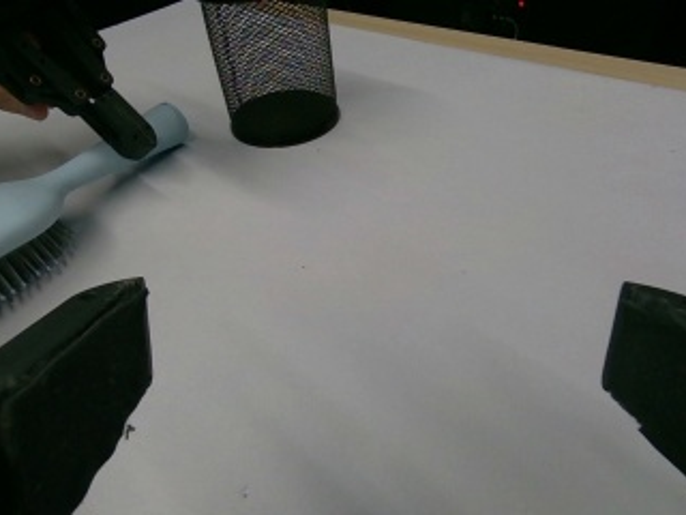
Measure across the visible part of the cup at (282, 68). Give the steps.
True span ≈ 7.6 cm
Endpoints: (218, 76), (331, 63)
Apparent span = √((331 - 218)² + (76 - 63)²) = 114 px
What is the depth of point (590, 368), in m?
0.18
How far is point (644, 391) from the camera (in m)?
0.08
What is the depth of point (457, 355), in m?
0.19
